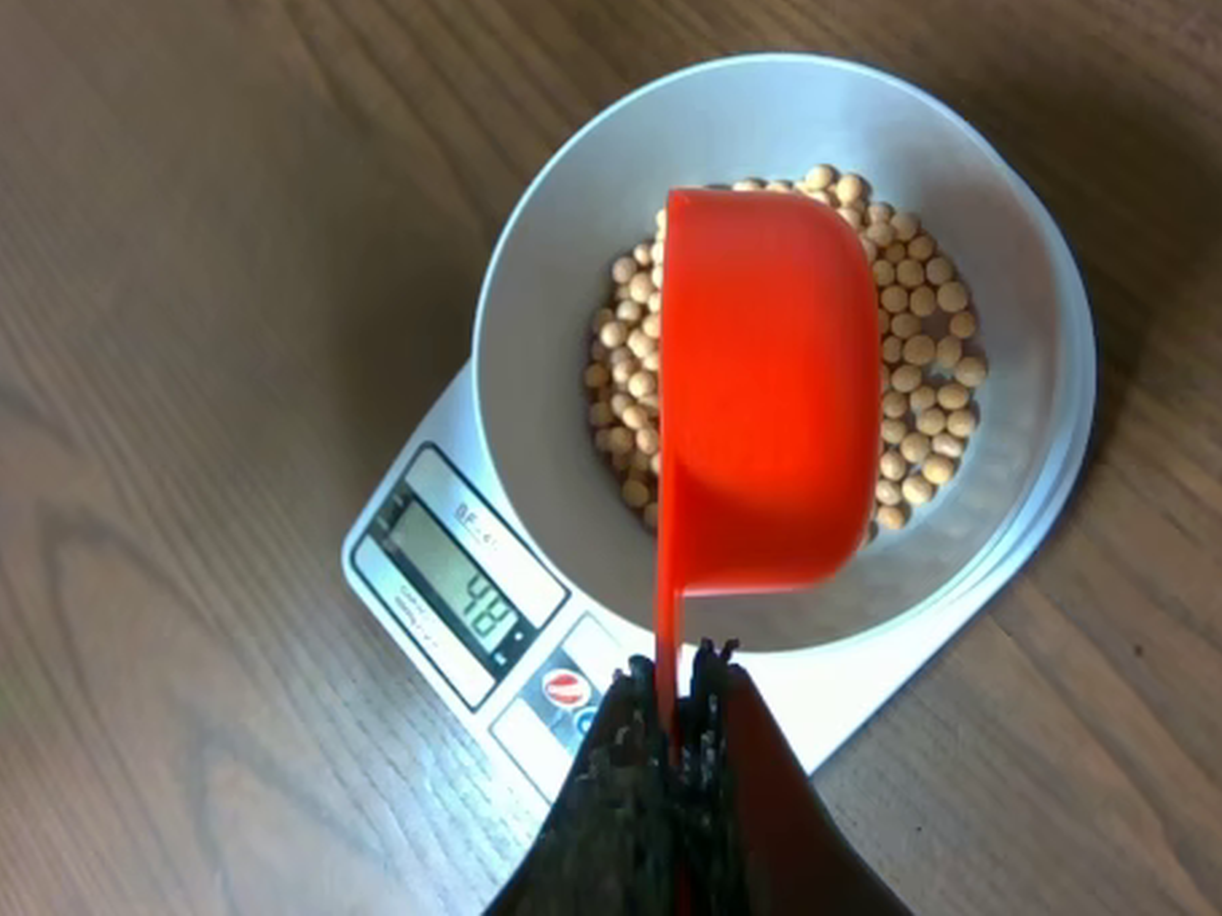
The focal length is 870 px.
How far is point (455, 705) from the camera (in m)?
0.272
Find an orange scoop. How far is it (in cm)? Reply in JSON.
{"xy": [766, 342], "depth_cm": 10.2}
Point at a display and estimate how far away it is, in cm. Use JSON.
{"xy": [423, 541], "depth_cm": 27.4}
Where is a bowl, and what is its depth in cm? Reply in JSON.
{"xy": [766, 114], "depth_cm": 18.5}
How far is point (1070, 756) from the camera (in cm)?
22.3
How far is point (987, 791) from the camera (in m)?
0.230
